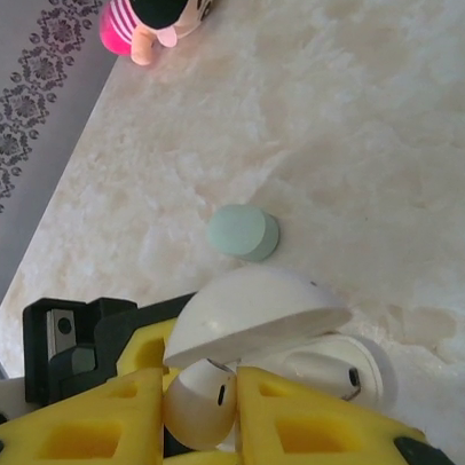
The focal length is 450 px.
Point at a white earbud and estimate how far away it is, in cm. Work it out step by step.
Location: (202, 400)
Edge pixels: (200, 360), (200, 449)
Size in pixels = 449 - 360 = 89 px
Physical size ≈ 1.7 cm
Depth = focal length · physical size / size in pixels = 450 · 1.7 / 89 = 8.6 cm
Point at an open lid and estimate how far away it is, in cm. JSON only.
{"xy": [253, 308], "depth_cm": 9.8}
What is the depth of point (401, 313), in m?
0.273
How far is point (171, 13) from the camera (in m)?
0.475
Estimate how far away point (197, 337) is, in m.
0.105
